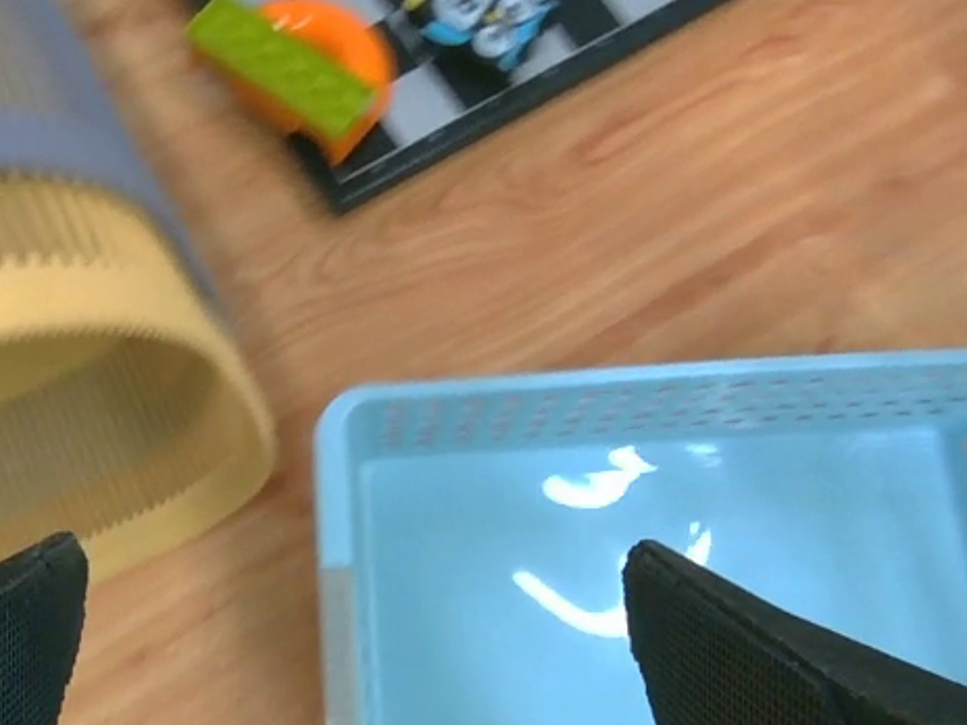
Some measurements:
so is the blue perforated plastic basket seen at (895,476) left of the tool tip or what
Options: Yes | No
No
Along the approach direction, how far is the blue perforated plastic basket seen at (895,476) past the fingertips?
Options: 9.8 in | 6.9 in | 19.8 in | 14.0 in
6.9 in
